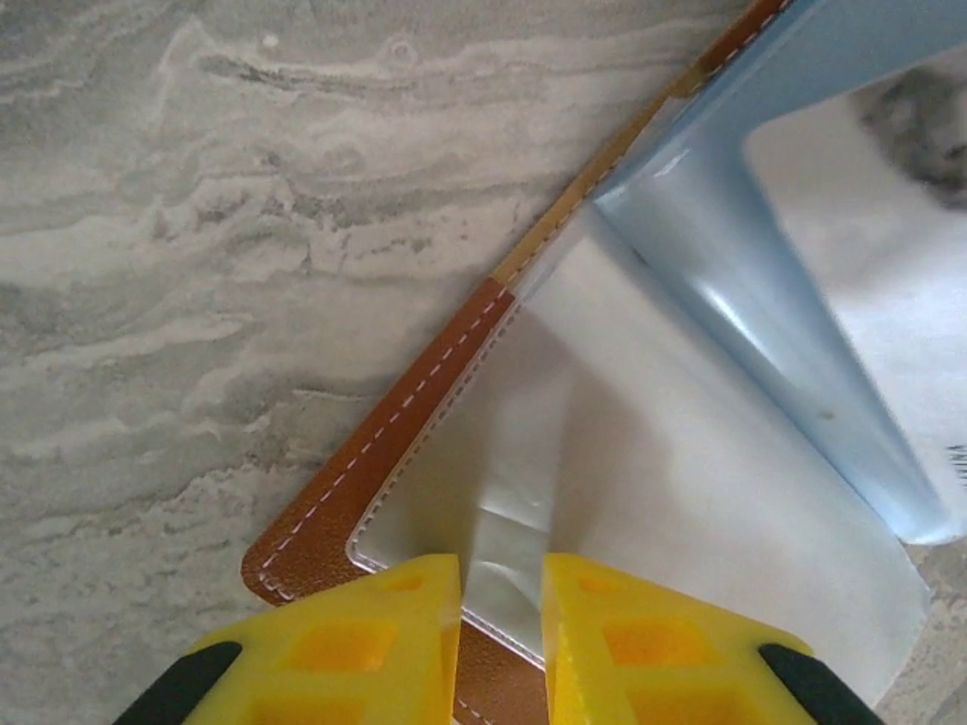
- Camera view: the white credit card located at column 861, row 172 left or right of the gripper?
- right
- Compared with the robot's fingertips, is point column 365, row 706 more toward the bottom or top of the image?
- bottom
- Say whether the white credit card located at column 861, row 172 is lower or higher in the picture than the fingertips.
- higher
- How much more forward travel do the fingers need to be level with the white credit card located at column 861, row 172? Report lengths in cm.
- 0.6 cm
